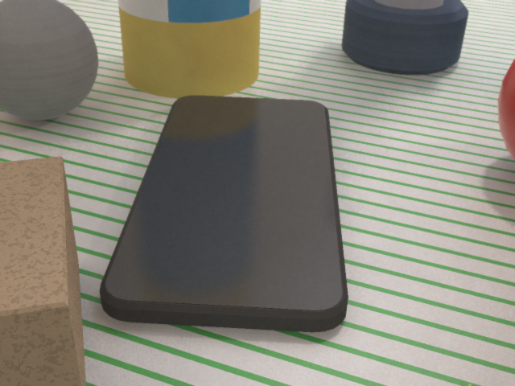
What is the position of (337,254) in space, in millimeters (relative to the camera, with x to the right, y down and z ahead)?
(26, 20, 209)

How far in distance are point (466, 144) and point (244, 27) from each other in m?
0.125

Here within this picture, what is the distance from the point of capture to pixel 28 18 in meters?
0.273

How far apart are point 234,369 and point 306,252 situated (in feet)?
0.163

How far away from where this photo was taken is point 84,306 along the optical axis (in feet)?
0.646

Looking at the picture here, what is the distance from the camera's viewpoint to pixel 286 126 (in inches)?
11.41

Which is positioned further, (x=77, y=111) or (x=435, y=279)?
(x=77, y=111)

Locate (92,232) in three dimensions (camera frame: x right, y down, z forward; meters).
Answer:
(-0.059, 0.014, 0.230)

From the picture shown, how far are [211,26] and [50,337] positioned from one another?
0.210m

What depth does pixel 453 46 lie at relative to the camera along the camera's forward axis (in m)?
0.368

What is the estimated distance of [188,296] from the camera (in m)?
0.190

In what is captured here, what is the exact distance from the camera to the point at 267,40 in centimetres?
41.7

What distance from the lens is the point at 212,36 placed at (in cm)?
31.9

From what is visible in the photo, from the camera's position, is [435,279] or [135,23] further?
[135,23]

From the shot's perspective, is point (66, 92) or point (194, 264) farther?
point (66, 92)

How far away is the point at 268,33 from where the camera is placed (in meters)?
0.430

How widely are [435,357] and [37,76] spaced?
0.645 ft
